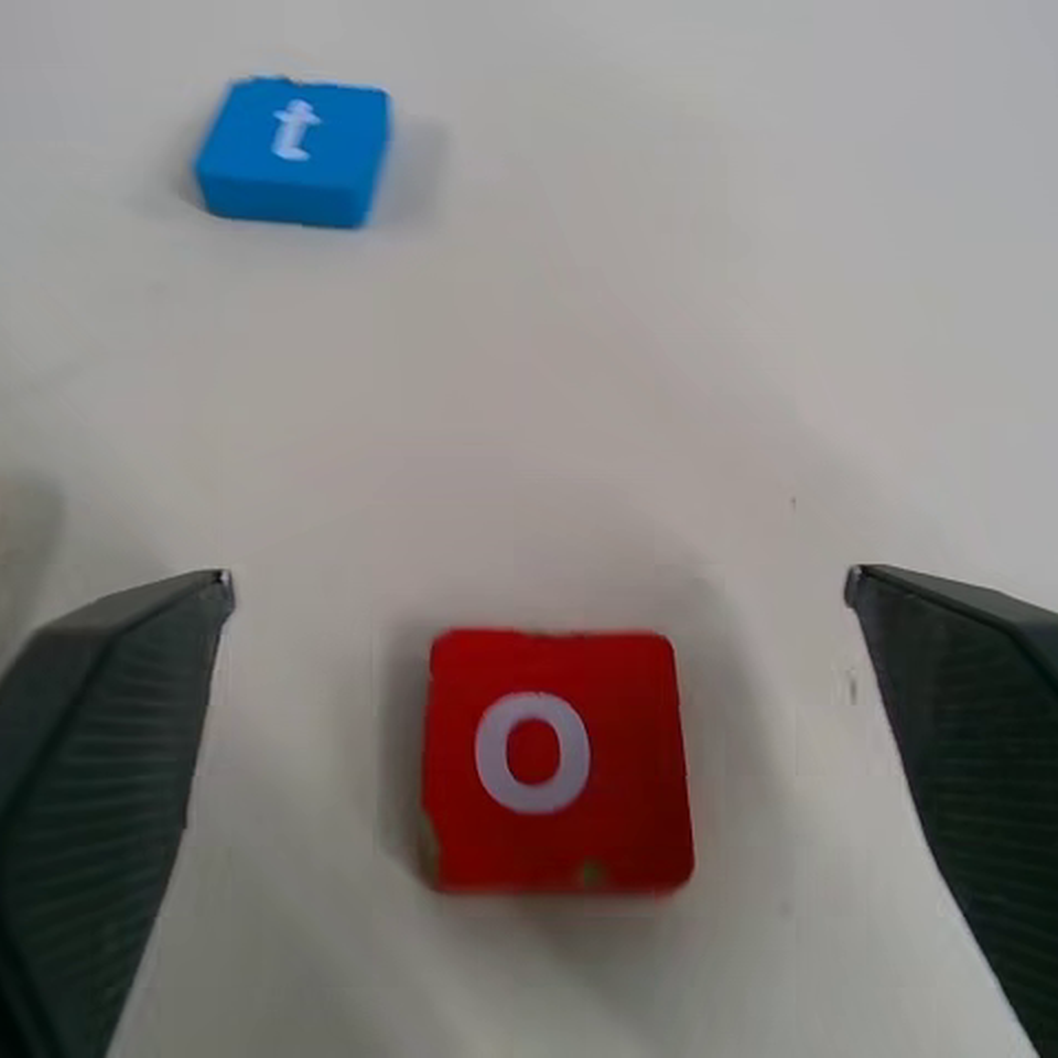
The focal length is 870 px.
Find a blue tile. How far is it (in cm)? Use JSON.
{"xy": [296, 148], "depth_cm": 16.5}
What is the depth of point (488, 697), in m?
0.113
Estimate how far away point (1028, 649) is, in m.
0.072
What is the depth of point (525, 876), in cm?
10.2
